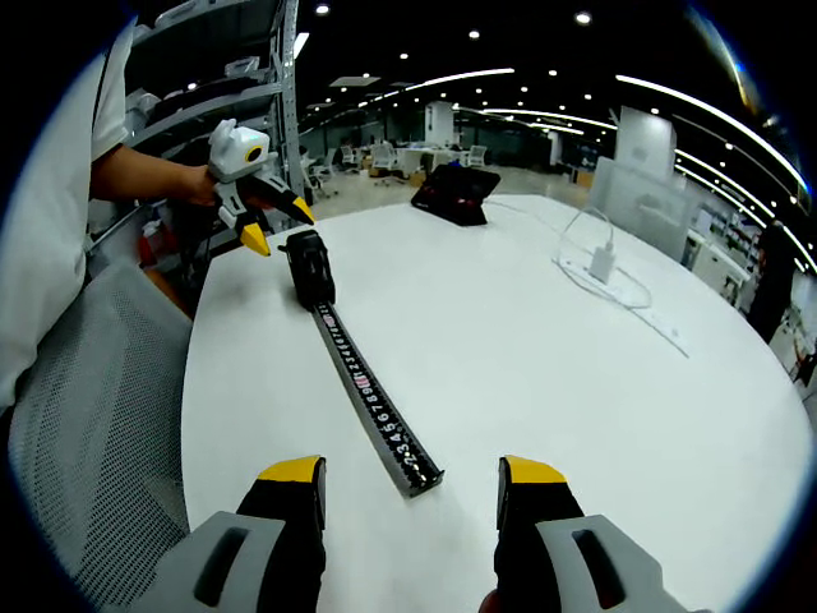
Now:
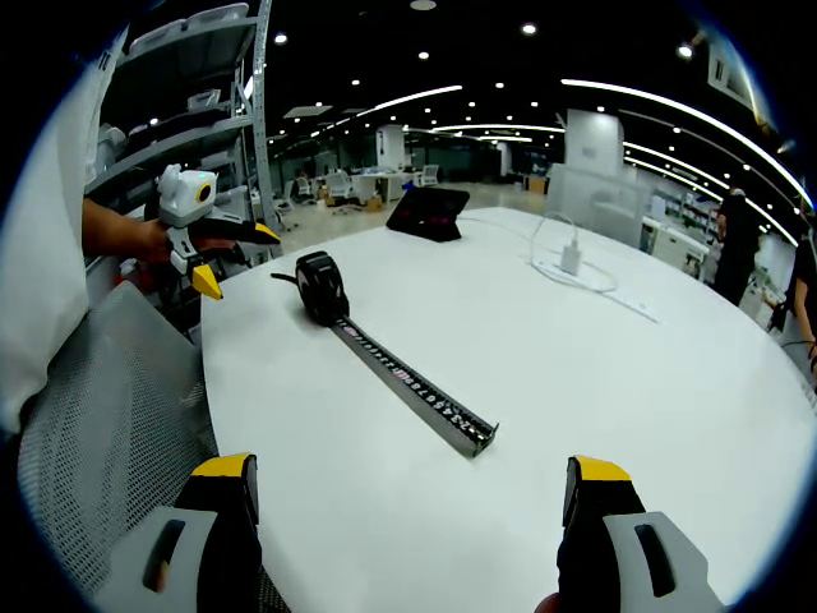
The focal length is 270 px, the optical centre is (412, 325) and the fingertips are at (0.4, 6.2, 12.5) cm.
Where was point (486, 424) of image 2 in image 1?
[432, 465]
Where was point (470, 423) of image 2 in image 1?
[416, 458]
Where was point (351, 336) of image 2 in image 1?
[327, 326]
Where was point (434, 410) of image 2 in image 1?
[381, 433]
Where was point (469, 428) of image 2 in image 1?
[413, 463]
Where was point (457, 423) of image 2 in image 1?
[402, 454]
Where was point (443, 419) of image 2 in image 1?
[387, 447]
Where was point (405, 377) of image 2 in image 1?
[364, 385]
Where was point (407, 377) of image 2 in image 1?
[367, 385]
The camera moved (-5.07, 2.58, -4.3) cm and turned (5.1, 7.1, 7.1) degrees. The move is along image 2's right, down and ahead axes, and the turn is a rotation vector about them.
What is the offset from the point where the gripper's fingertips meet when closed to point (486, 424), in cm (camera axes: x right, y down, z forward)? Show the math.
Same point in image 1: (432, 465)
Lens distortion: small
Corrected for the turn = (432, 465) rotated by (-5.1, -7.1, -7.1) degrees = (418, 494)
Disparity in y = 494 − 424 = 70 px
Pixels from centre = 494 − 325 = 169 px
Depth = (focal length × move down − pixels from centre × move ahead) / disparity = (270 × 2.58 − 169 × (-4.3)) / 70 = (696.6 − (-726.7)) / 70 = 1423.3 / 70 = 20.3 cm
Right of the camera ≈ 5.9 cm
Down from the camera ≈ 8.1 cm
Offset = (right, down, depth) − fingertips = (5.9, 8.1, 20.3) − (0.4, 6.2, 12.5) = (5.5, 1.9, 7.8) cm
Between the fingers? no
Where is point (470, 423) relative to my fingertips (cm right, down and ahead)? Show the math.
Same point in image 1: (416, 458)
Lens distortion: small
Corrected for the turn = (416, 458) rotated by (-5.1, -7.1, -7.1) degrees = (401, 490)
Disparity in x = 401 − 470 = -69 px
Pixels from centre = 401 − 412 = -11 px
Depth = (focal length × move right − pixels from centre × move ahead) / disparity = (270 × (-5.07) − (-11) × (-4.3)) / (-69) = (-1368.9 − 47.3) / (-69) = -1416.2 / (-69) = 20.5 cm
Right of the camera ≈ 4.7 cm
Down from the camera ≈ 8.0 cm
Offset = (right, down, depth) − fingertips = (4.7, 8.0, 20.5) − (0.4, 6.2, 12.5) = (4.3, 1.8, 8.0) cm
Between the fingers? no
